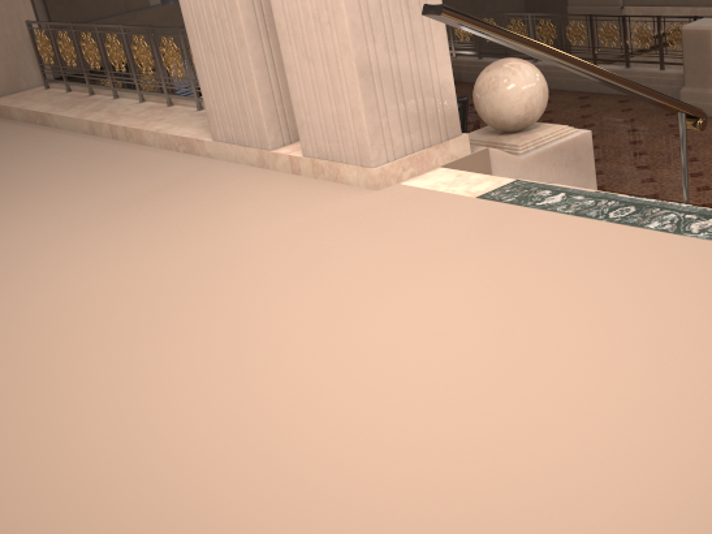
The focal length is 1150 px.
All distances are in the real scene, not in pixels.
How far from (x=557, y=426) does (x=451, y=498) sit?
50 centimetres

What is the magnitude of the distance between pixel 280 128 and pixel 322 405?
3.57 meters

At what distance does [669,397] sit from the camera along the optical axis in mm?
3753

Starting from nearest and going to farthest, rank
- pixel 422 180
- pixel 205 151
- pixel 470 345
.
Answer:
1. pixel 470 345
2. pixel 422 180
3. pixel 205 151

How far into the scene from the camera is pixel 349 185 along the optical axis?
270 inches

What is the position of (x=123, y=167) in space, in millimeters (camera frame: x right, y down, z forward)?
(-1601, -678, 8257)

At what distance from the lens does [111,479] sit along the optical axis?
13.0ft

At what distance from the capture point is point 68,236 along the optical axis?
6.87 meters

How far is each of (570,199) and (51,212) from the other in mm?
3366

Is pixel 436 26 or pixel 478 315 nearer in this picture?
pixel 478 315

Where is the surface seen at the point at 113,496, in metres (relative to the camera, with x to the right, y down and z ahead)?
(-0.80, 0.76, 3.85)

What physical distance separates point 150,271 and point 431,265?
5.04 feet

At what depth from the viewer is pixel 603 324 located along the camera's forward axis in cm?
439

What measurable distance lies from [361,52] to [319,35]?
0.30m

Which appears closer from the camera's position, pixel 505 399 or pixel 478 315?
pixel 505 399

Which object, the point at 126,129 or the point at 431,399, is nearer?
the point at 431,399

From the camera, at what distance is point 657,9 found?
16289mm

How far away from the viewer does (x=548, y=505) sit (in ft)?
10.8

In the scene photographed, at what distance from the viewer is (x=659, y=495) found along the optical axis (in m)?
3.23

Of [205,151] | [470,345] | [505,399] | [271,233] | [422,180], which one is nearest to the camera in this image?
[505,399]

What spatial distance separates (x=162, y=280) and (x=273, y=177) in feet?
5.46

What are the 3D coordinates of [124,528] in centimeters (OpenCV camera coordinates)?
(-73, 82, 365)

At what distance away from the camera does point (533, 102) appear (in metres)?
7.52
